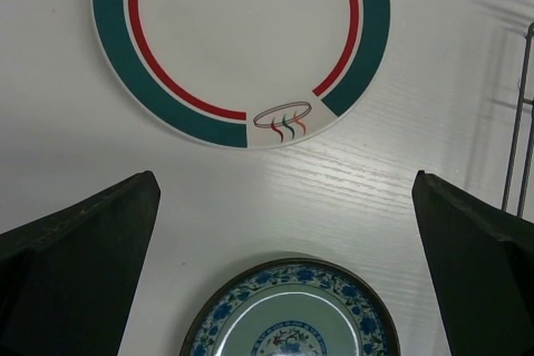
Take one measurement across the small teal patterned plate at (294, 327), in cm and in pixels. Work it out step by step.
Real span ~ 13.8 cm
Edge pixels: (192, 326), (394, 326)
Apparent span = 394 - 192 = 202 px
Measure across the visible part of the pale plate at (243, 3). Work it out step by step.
Real span ~ 20.4 cm
Edge pixels: (93, 3), (389, 3)
Apparent span = 389 - 93 = 296 px
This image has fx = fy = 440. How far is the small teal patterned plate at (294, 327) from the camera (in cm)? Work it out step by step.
Distance = focal length * real span / apparent span = 440 * 13.8 / 202 = 30.1 cm
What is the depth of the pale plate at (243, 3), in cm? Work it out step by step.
Distance = focal length * real span / apparent span = 440 * 20.4 / 296 = 30.3 cm
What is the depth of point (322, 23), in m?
0.317
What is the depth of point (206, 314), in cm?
27.7
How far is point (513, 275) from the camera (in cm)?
8.0
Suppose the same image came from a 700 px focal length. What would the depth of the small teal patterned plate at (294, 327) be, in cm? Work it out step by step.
Distance = focal length * real span / apparent span = 700 * 13.8 / 202 = 47.8 cm
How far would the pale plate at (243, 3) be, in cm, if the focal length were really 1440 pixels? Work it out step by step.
Distance = focal length * real span / apparent span = 1440 * 20.4 / 296 = 99.2 cm
